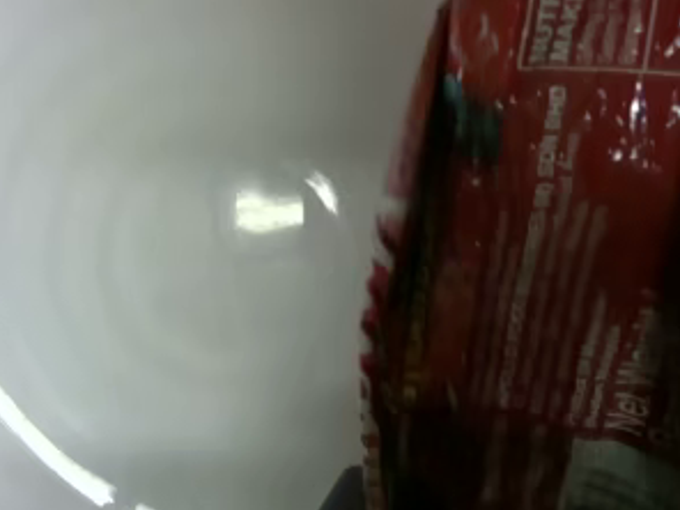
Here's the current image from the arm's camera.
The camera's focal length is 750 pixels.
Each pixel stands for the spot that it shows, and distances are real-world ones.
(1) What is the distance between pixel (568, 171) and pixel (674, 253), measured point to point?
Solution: 17 mm
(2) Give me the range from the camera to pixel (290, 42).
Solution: 95 mm
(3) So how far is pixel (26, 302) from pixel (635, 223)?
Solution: 79 mm
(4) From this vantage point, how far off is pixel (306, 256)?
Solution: 99 mm
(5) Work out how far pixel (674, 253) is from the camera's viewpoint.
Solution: 88 mm
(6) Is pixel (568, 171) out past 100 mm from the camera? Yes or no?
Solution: no
